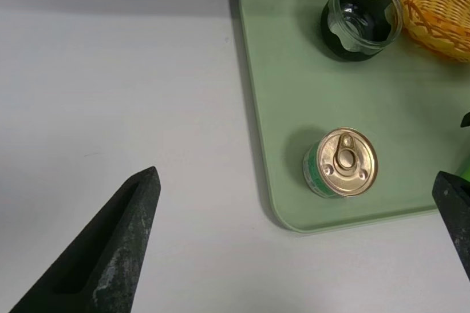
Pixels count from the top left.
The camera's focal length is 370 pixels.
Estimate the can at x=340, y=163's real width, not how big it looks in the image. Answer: 7.0 cm
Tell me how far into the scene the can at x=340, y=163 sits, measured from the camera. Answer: 34.1 cm
